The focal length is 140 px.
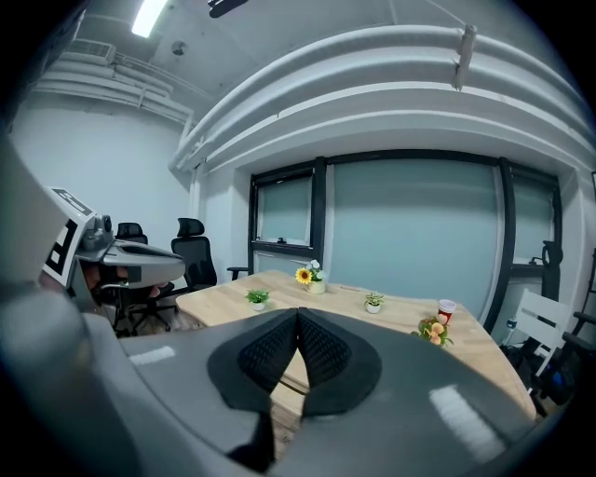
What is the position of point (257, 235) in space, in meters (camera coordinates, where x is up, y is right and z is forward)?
(0.045, -0.506, 1.718)

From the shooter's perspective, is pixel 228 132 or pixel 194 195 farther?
pixel 194 195

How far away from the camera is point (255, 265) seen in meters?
1.759

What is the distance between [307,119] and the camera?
0.927 m

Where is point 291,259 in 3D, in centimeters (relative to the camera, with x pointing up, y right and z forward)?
(-22.0, -7.4, 148.6)

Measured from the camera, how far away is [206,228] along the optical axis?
5.928 ft

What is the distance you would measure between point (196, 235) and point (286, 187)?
1.056 meters

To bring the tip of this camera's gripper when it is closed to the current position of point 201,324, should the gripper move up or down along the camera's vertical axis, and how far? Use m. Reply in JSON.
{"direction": "down", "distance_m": 0.301}

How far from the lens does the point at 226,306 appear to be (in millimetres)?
569

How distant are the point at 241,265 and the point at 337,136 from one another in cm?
162.9

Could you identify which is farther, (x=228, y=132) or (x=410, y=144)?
(x=228, y=132)

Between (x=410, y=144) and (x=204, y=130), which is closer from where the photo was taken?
(x=410, y=144)

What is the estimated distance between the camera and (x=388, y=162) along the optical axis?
3.177 ft

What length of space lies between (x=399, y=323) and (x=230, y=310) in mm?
714

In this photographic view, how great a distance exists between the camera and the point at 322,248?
125.3cm

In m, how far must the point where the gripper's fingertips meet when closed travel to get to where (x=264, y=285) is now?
0.812

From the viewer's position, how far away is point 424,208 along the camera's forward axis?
0.856 meters

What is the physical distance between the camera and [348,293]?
0.764 metres

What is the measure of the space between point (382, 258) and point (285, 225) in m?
1.007

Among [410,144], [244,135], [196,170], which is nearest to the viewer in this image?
[410,144]

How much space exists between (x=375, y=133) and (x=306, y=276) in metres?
1.029

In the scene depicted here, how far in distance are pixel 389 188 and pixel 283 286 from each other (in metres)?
1.100

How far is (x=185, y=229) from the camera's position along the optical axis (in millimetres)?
1061

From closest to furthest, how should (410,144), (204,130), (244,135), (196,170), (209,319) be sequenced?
(209,319), (410,144), (204,130), (244,135), (196,170)

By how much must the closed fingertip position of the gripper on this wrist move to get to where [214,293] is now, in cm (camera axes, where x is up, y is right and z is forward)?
(-24.8, -45.5, 58.1)

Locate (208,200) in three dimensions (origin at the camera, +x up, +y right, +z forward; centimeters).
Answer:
(54.3, -127.9, 177.1)

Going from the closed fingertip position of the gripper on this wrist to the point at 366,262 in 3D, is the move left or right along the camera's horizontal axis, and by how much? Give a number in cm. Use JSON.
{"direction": "right", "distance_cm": 58.5}
